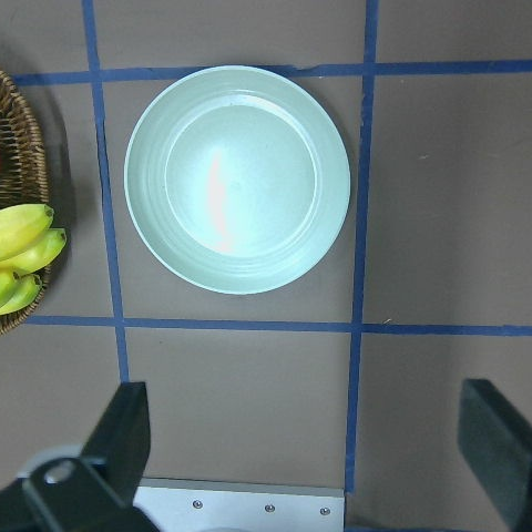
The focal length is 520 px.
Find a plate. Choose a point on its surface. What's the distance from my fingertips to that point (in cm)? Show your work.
Where the fingertips would meet: pixel (303, 390), depth ≈ 15.9 cm
Plate: pixel (238, 176), depth ≈ 46.7 cm
Ahead = object depth - fingertip depth = 46.7 - 15.9 = 30.8 cm
Right of the fingertips ≈ -3.6 cm
Down from the fingertips ≈ -11.8 cm
Straight-line distance = √(ahead² + right² + down²) = √(30.8² + (-3.6)² + (-11.8)²) = 33.2 cm
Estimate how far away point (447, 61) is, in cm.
42.9
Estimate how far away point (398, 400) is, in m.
0.525
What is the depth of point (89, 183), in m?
0.489
